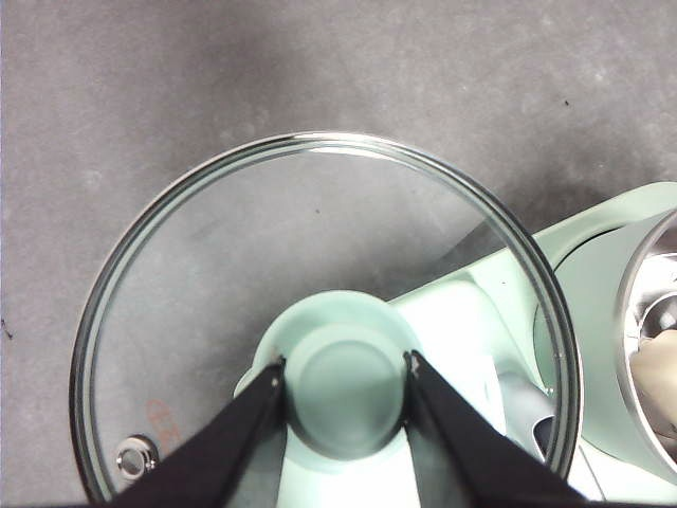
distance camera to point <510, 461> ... 7.4 centimetres
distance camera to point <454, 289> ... 27.7 centimetres
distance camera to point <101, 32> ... 37.2 centimetres
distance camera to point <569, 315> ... 15.8 centimetres
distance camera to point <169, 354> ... 34.4 centimetres
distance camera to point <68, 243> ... 34.8 centimetres
